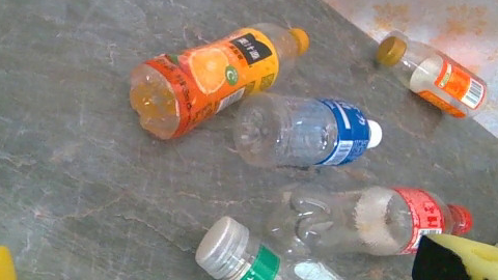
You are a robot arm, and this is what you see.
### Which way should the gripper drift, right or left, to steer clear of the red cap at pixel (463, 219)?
left

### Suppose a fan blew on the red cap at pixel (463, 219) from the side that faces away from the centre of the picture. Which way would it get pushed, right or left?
left

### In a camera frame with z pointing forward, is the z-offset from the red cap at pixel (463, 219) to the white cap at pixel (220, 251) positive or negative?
negative

